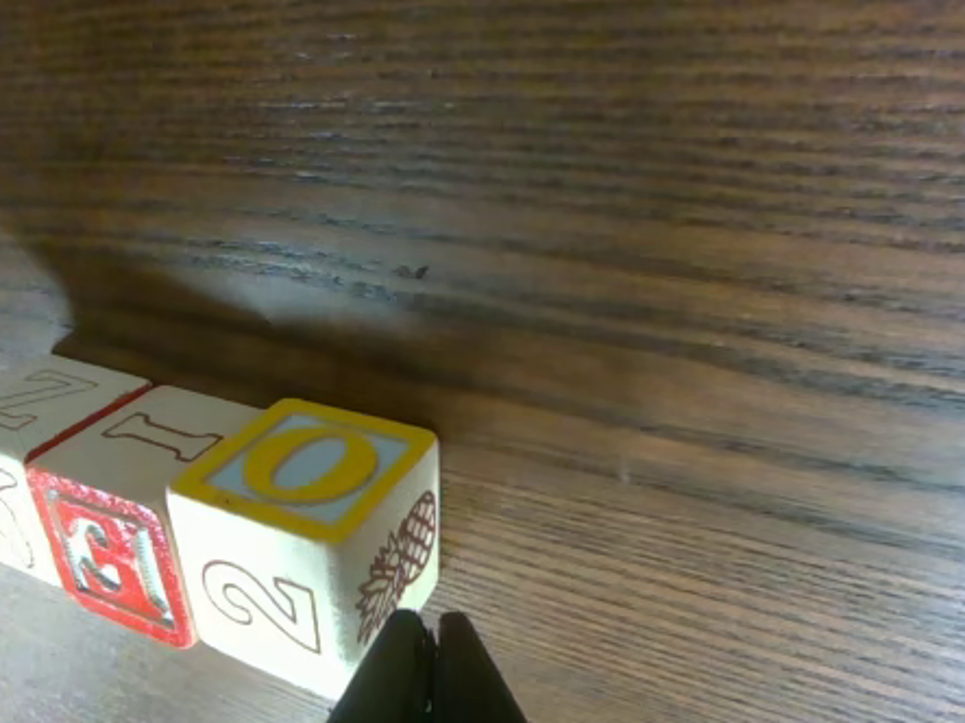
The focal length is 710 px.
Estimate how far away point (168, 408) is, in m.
0.124
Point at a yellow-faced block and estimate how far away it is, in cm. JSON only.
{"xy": [308, 499], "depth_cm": 9.6}
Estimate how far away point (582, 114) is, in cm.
8.3
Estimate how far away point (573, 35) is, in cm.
7.9
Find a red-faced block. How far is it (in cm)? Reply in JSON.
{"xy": [99, 478], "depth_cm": 10.7}
